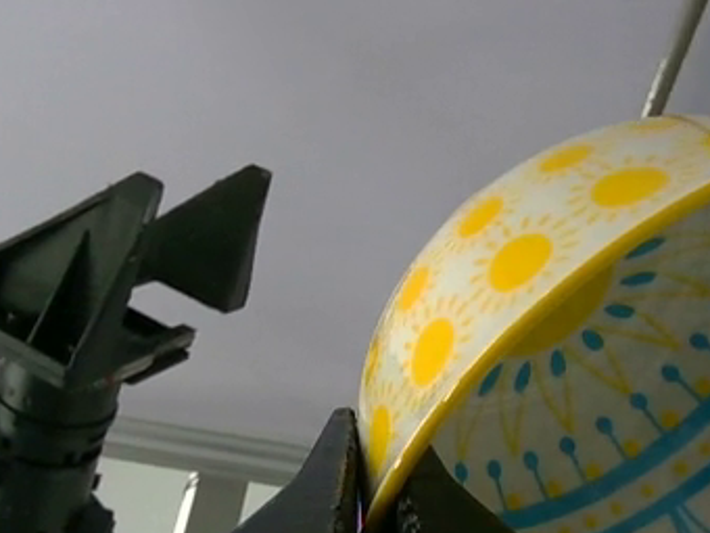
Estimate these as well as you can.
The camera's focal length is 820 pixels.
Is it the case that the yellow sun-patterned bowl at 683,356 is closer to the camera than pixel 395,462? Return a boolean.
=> false
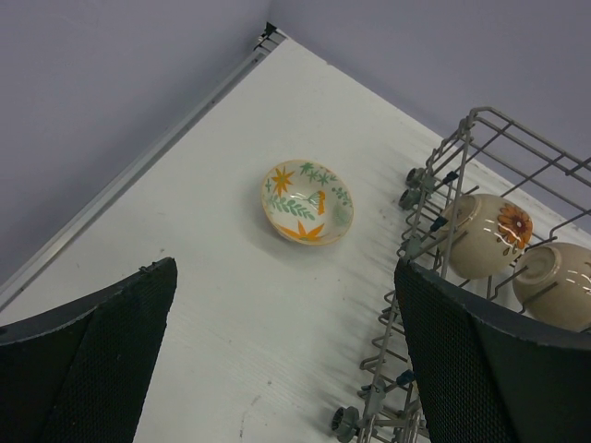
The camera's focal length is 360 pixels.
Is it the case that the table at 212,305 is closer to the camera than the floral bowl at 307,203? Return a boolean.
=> true
